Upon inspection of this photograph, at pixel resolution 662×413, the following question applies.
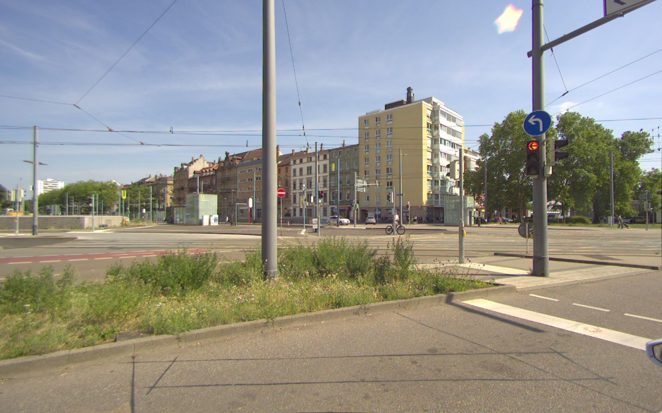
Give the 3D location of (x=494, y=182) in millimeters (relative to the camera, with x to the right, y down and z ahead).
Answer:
(29088, -4570, 61438)

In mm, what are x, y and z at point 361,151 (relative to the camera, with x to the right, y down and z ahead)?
(6285, -12105, 74948)

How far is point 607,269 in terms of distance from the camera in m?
8.69

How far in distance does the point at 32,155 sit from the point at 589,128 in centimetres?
8026

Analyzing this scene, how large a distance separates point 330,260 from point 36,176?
2572 centimetres

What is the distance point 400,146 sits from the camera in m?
68.4

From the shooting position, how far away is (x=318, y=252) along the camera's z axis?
7.38m

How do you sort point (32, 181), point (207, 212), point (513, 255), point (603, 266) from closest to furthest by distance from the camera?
point (603, 266), point (513, 255), point (32, 181), point (207, 212)

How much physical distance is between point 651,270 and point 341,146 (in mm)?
72608

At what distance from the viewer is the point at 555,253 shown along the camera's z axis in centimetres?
1147

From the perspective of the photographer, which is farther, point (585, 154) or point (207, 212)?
point (585, 154)

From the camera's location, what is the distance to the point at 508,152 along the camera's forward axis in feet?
201

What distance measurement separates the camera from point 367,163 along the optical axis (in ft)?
242

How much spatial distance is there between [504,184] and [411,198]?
1745 centimetres

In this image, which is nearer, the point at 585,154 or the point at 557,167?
the point at 585,154

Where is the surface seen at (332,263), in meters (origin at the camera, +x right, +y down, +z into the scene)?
(-0.02, 1.13, 7.36)

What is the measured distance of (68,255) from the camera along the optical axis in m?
11.5

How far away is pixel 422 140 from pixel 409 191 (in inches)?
390

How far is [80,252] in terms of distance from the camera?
39.8 feet

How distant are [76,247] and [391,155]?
6113cm

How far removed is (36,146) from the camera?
23.3m

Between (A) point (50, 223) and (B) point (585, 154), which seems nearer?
(A) point (50, 223)

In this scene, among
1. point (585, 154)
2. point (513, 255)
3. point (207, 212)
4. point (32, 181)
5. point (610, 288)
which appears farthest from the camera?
point (585, 154)
